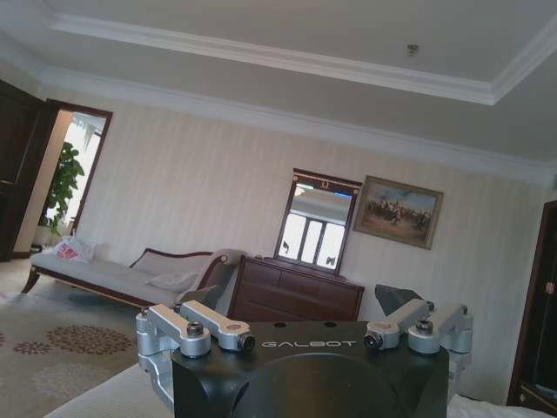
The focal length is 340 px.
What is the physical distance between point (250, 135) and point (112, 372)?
2.599 m

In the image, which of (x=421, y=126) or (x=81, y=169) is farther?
(x=81, y=169)

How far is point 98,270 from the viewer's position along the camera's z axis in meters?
3.172

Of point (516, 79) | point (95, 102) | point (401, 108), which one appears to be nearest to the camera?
point (516, 79)

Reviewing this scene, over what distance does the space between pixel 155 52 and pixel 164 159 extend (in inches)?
46.70

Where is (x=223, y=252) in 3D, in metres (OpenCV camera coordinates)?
(-0.492, 0.349, 3.047)

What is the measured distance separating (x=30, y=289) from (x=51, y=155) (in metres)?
1.864

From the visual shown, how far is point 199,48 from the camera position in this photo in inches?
113.44

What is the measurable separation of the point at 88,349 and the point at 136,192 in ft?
6.244

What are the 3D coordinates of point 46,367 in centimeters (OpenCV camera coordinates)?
(-138.3, 92.6, 203.2)

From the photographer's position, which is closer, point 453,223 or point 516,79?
point 516,79

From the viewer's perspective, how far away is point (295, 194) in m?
3.669

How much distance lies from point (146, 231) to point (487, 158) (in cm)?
369.9

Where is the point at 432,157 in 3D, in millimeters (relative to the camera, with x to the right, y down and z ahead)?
(1596, -577, 3558)

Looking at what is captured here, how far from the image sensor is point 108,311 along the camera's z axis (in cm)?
324.2

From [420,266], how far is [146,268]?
9.317 feet

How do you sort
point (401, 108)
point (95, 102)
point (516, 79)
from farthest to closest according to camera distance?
point (95, 102) → point (401, 108) → point (516, 79)

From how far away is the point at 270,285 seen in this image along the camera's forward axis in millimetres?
3192

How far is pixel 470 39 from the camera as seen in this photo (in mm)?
2188

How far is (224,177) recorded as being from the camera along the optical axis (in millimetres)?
3799

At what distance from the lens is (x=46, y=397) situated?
1769mm

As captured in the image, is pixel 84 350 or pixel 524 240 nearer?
pixel 84 350

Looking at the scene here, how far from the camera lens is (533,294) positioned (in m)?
3.176
